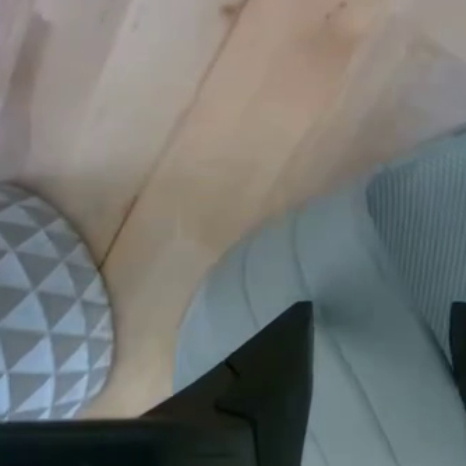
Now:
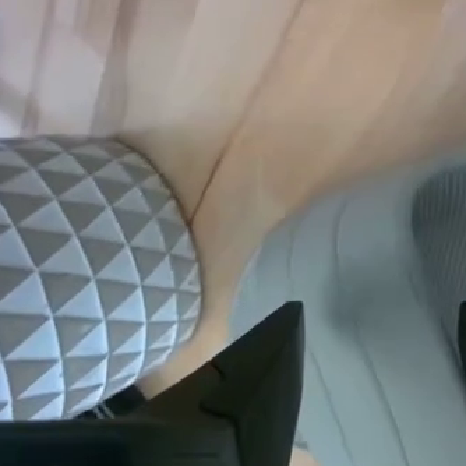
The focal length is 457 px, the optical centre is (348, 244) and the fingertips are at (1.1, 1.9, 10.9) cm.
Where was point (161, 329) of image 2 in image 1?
[70, 381]
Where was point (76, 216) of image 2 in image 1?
out of view
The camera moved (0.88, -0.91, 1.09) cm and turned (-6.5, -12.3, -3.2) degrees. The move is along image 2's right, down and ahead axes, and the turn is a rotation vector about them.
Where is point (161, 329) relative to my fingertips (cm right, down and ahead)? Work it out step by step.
Same point in image 1: (70, 381)
Lens distortion: small
Without the rotation = (70, 381) rotated by (6.5, 12.3, 3.2) degrees = (190, 305)
Disparity in x = 190 - 161 = 29 px
Pixels from centre = 190 - 348 = -158 px
Depth = (focal length × move right - pixels from centre × move ahead) / disparity = (457 × 0.88 - (-158) × 1.09) / 29 = (402.16 - (-172.22)) / 29 = 574.38 / 29 = 19.8 cm
Right of the camera = (x - centre x) × depth / focal length = (161 - 348) × 19.8 / 457 = -8.1 cm
Down from the camera = (y - centre y) × depth / focal length = (329 - 244) × 19.8 / 457 = 3.7 cm
Offset = (right, down, depth) - fingertips = (-8.1, 3.7, 19.8) - (1.1, 1.9, 10.9) = (-9.2, 1.8, 8.9) cm
Is that point where the fingertips would close? no
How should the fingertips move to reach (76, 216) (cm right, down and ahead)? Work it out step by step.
Same point in image 1: out of view, so can't triangulate
Estimated depth ≈ 17.6 cm
Right of the camera = (x - centre x) × depth / focal length = (76 - 348) × 17.6 / 457 = -10.5 cm
Down from the camera = (y - centre y) × depth / focal length = (216 - 244) × 17.6 / 457 = -1.1 cm
Offset = (right, down, depth) - fingertips = (-10.5, -1.1, 17.6) - (1.1, 1.9, 10.9) = (-11.6, -3.0, 6.7) cm
Is that point where the fingertips would close? no
